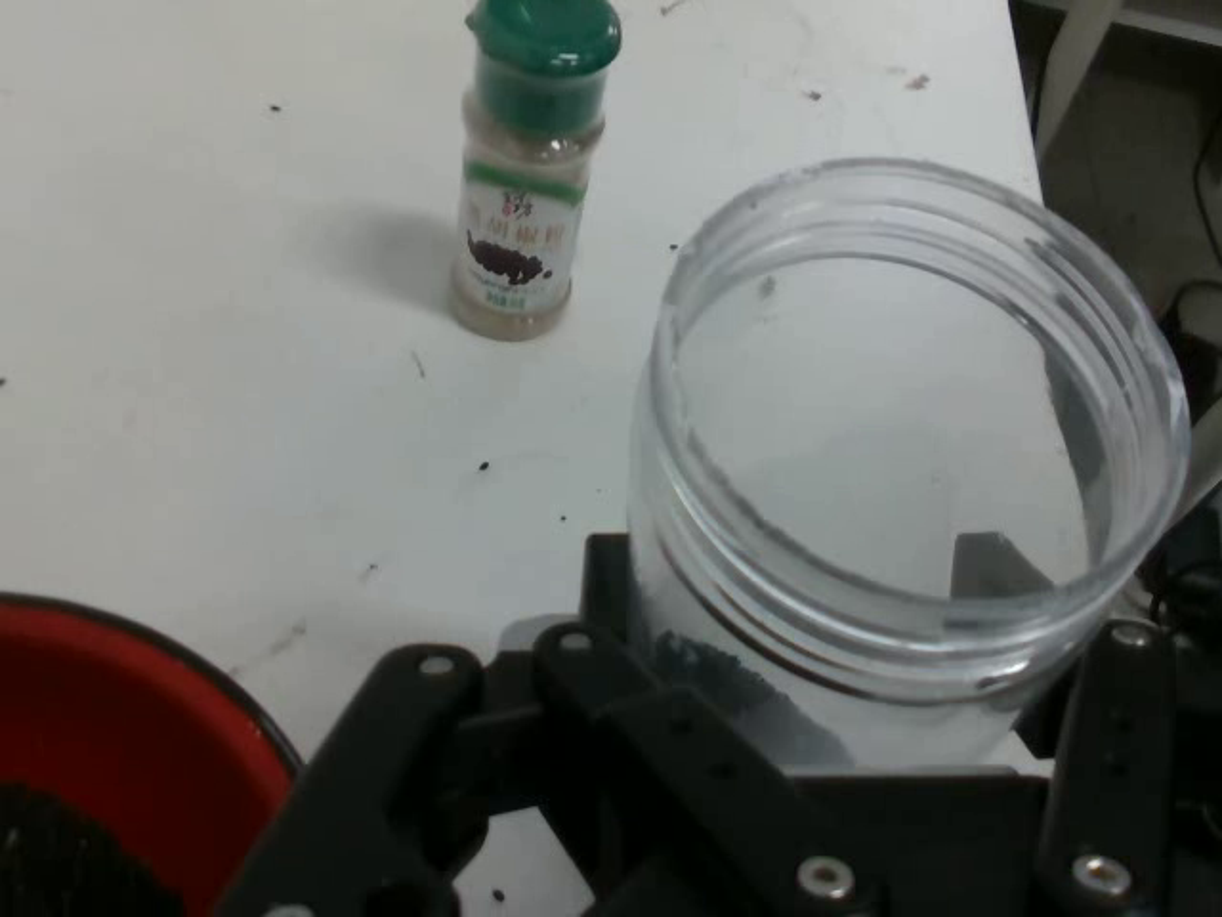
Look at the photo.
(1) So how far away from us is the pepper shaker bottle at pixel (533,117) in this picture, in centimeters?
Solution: From the viewpoint of this photo, the pepper shaker bottle at pixel (533,117) is 29.0 centimeters away.
